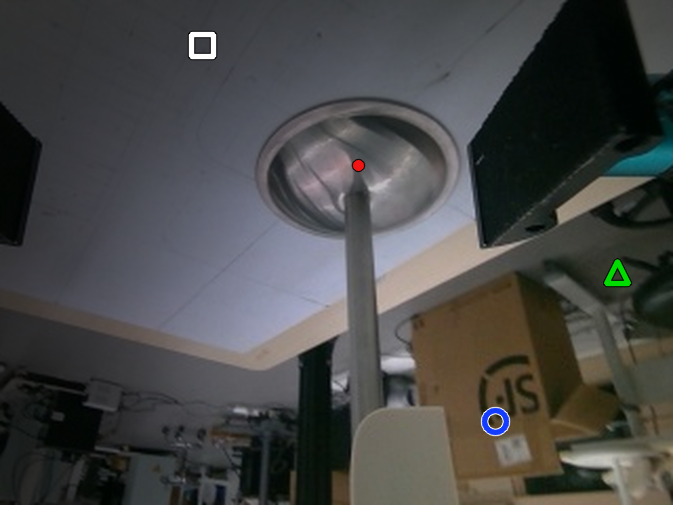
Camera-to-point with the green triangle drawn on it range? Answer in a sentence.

The point with the green triangle drawn on it sits about 174.0 cm away.

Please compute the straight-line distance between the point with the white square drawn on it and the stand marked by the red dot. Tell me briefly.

approx 12.9 cm

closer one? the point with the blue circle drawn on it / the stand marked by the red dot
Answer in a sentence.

The stand marked by the red dot is the nearer one.

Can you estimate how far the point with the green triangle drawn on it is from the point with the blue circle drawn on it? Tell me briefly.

Roughly 71.7 cm.

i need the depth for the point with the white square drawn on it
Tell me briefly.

Around 25.1 cm.

